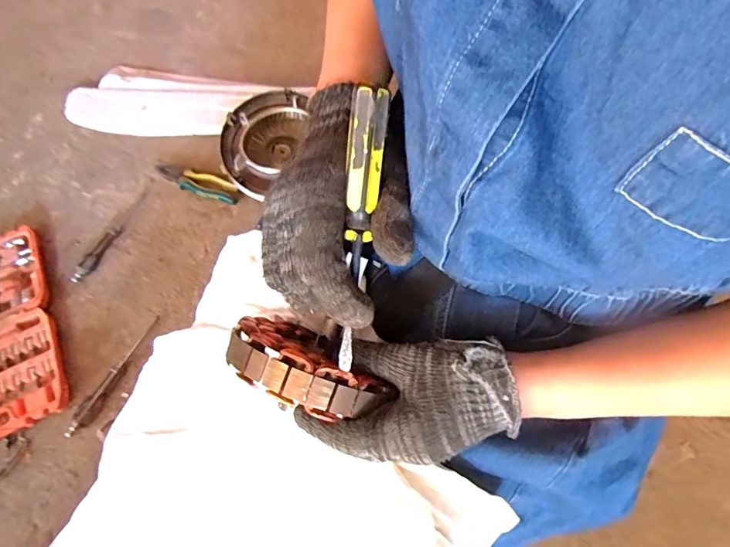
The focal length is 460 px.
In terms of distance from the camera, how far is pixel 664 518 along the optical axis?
61.6 cm

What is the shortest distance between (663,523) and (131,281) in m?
0.89

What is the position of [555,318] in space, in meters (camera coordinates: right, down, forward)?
(0.135, 0.032, 0.326)

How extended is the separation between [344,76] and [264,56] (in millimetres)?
897

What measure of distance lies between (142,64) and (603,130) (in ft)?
3.82

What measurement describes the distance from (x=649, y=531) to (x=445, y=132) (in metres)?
0.67

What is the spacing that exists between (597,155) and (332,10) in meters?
0.24

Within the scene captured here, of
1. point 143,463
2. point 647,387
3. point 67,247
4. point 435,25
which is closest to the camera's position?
point 435,25

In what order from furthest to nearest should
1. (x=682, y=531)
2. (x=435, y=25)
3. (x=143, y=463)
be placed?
1. (x=682, y=531)
2. (x=143, y=463)
3. (x=435, y=25)

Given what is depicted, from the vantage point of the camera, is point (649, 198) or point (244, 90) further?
point (244, 90)

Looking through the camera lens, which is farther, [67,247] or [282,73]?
[282,73]

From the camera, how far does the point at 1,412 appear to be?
695 millimetres

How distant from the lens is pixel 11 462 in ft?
2.18

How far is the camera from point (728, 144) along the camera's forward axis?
0.531 feet

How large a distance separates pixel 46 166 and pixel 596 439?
41.86 inches

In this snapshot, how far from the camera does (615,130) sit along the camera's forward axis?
187 millimetres

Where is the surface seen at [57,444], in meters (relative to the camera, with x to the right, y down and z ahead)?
(-0.457, 0.255, 0.678)

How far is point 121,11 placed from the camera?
3.809ft

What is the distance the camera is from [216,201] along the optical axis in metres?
0.89

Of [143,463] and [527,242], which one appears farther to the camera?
[143,463]

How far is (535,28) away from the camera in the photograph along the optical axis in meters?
0.17

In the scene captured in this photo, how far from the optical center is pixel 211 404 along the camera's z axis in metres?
0.39

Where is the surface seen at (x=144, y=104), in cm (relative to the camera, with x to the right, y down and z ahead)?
(-48.5, -37.2, 100.7)
